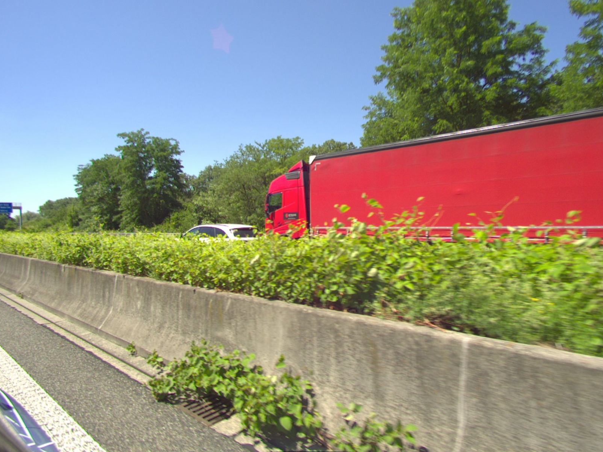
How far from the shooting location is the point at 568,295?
2.18 m

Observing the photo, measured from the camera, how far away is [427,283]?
267 cm

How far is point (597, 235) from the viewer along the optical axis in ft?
7.81

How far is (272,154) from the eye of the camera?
152 feet

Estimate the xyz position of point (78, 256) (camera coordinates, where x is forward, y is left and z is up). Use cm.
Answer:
(706, 410, -54)

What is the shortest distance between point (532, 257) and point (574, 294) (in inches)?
41.1

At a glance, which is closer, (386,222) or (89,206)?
(386,222)

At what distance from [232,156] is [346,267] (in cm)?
4622

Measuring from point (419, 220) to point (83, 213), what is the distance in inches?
3125

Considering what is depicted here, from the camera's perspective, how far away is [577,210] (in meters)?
2.73

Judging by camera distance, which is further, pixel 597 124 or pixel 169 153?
pixel 169 153

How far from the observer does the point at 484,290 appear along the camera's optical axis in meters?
2.39

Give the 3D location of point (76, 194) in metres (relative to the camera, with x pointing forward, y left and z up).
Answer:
(71.29, 41.70, 5.71)

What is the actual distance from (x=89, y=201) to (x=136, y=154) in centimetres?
2143

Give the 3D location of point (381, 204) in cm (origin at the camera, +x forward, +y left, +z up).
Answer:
(324, -69, 18)

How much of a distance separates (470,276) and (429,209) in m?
0.88

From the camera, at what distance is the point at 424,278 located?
264 centimetres

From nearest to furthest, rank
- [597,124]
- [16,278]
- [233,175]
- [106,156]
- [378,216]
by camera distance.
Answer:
1. [378,216]
2. [597,124]
3. [16,278]
4. [233,175]
5. [106,156]

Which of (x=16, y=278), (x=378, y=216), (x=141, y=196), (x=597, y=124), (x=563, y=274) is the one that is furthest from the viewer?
(x=141, y=196)

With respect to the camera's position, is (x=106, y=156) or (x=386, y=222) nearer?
(x=386, y=222)

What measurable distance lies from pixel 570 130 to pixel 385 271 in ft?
28.9

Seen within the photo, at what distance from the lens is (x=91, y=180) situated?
6512cm

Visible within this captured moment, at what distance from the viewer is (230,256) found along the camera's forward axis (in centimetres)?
549
